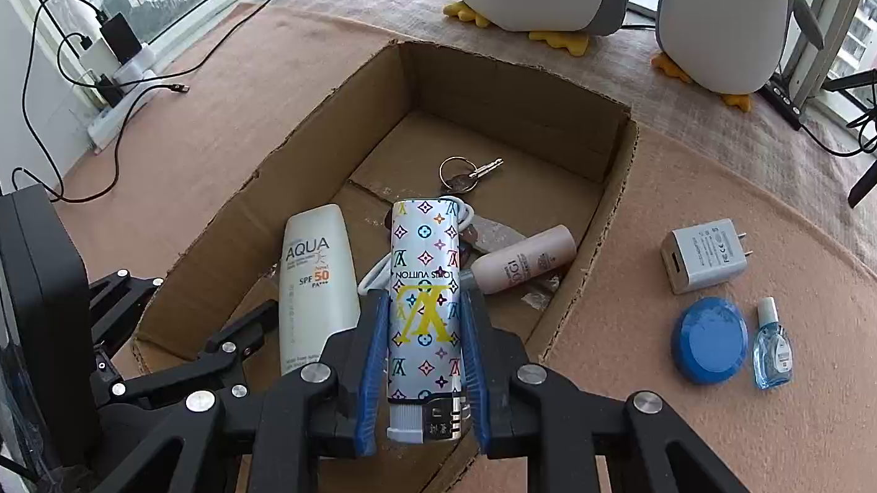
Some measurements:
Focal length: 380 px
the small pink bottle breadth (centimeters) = 2.0
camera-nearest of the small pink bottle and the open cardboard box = small pink bottle
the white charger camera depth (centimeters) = 17.0
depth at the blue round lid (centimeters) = 15.3
